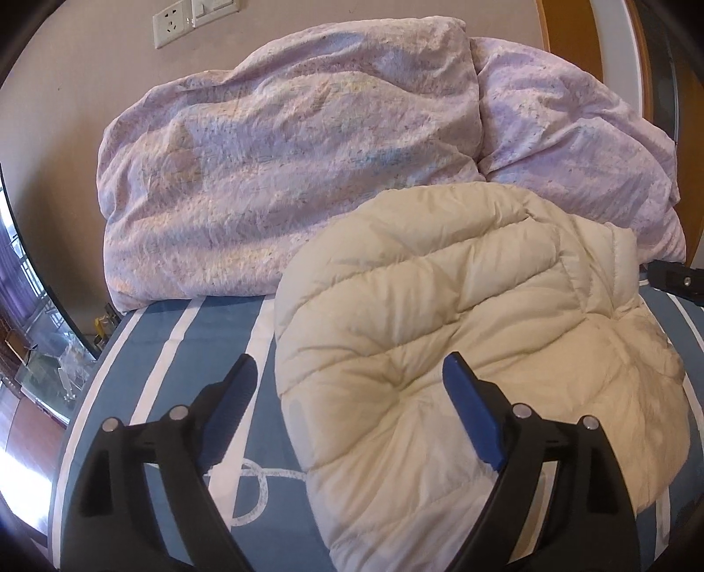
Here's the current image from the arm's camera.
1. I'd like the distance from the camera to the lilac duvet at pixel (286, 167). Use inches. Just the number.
11.3
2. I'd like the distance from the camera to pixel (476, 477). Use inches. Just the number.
3.5
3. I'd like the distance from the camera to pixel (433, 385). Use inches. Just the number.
5.2
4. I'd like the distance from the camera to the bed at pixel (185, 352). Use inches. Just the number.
11.0
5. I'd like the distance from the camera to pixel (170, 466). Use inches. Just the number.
1.8
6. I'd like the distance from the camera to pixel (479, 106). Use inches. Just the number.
11.1
